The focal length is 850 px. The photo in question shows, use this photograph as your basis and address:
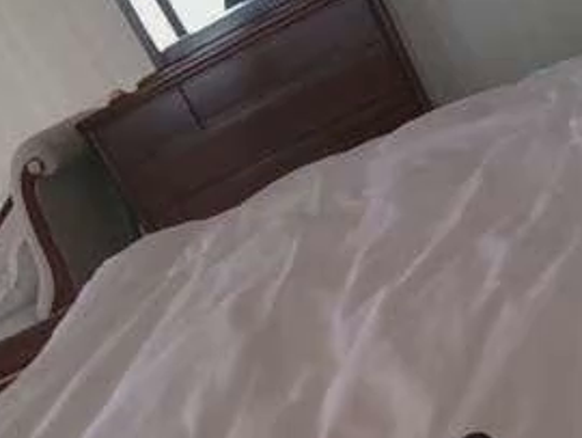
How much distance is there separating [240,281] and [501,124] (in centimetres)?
46.3

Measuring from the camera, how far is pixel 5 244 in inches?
144.94

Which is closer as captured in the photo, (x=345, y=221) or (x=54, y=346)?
(x=345, y=221)

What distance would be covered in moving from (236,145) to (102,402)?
2219 millimetres

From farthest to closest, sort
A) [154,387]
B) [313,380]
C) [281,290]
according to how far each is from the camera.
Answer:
[281,290] → [154,387] → [313,380]

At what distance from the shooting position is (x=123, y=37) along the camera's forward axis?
354.7 cm

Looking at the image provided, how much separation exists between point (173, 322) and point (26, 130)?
2.818 meters

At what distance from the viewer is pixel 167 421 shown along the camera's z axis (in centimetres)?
77.3

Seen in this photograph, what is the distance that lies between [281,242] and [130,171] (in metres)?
2.114

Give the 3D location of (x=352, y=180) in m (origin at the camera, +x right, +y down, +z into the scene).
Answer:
(0.097, -0.058, 1.333)

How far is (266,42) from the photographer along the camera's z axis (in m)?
2.992

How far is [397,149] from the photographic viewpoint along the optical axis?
1.380m

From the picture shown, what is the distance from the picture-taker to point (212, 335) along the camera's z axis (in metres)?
0.913

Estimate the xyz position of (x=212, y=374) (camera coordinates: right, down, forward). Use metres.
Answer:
(-0.075, 0.150, 0.818)

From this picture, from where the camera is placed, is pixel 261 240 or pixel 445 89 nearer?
pixel 261 240

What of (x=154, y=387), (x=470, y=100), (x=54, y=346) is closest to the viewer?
(x=154, y=387)

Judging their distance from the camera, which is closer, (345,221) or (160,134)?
(345,221)

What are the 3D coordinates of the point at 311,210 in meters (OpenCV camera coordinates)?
(0.032, -0.011, 1.275)

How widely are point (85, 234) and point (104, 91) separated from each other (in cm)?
68.1

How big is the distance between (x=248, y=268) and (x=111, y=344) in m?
0.212

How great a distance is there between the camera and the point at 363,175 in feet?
4.333

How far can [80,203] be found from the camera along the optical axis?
3.251 meters

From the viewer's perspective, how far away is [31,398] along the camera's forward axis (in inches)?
42.11
